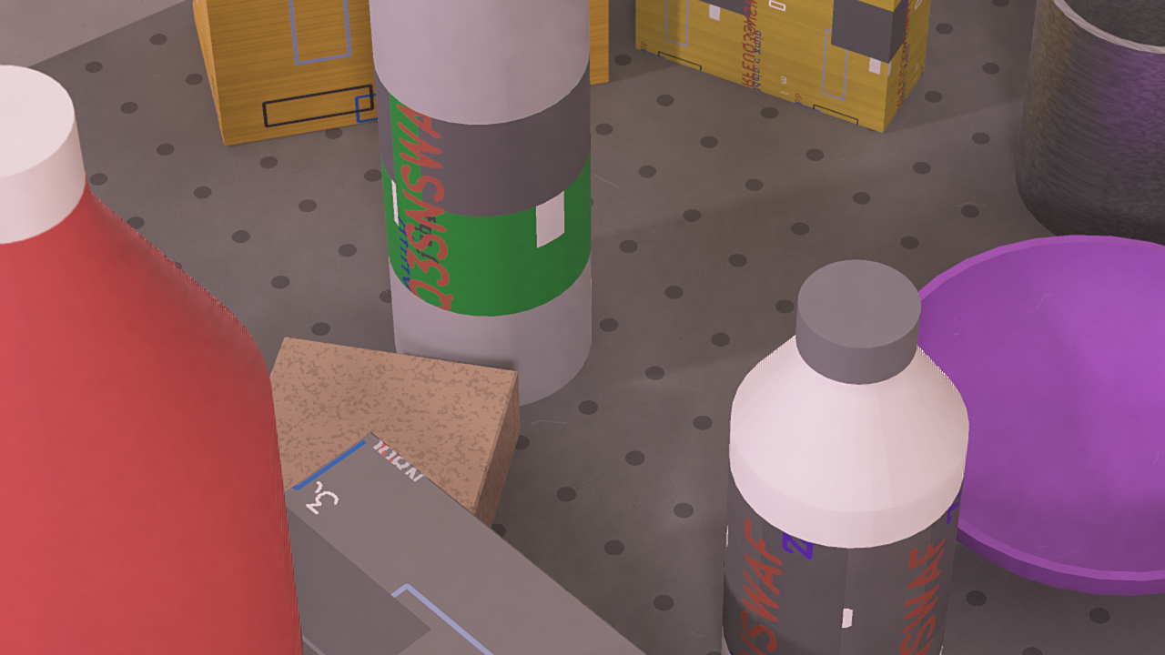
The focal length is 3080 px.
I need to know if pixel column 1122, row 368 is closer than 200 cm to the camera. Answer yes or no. Yes.
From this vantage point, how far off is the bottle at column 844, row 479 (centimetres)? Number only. 75.9
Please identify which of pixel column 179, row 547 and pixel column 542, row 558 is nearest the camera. pixel column 179, row 547
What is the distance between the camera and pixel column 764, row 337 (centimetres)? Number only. 93.7
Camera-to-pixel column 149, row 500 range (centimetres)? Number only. 57.6
